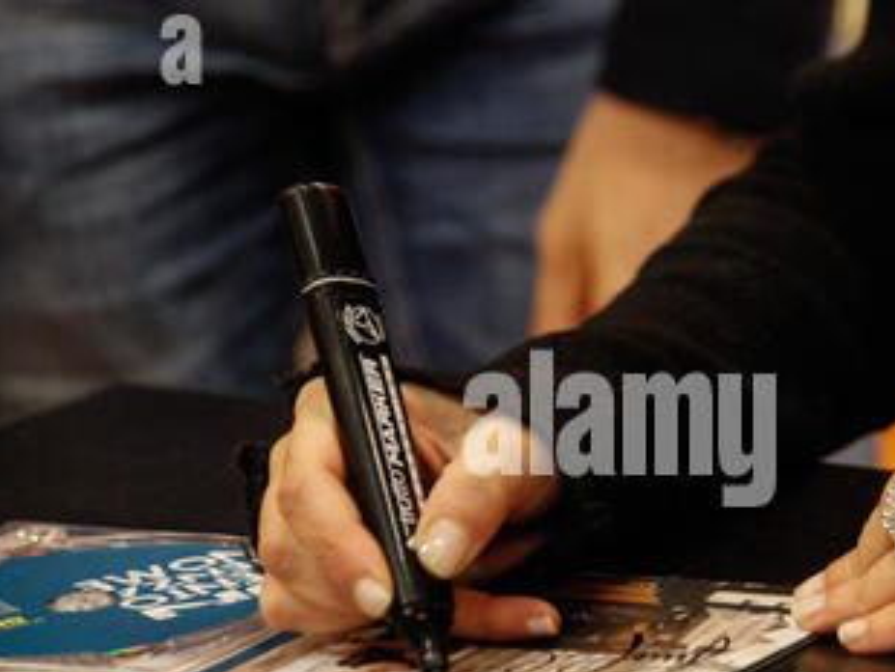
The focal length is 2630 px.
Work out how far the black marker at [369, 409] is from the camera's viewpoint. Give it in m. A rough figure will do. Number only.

0.66

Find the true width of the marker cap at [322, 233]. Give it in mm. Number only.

16

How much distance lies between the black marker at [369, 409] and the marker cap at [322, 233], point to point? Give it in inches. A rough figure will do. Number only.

2

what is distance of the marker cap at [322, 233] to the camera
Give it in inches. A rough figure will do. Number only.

27

